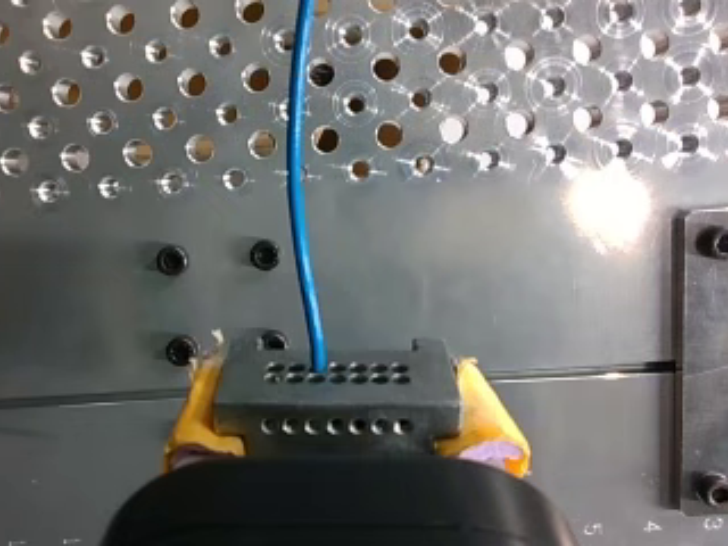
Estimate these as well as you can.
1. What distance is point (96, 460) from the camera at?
Close to 230 millimetres.
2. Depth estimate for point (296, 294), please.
Roughly 223 millimetres from the viewpoint.
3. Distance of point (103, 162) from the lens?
Its depth is about 216 millimetres.
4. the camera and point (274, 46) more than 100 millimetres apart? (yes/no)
yes
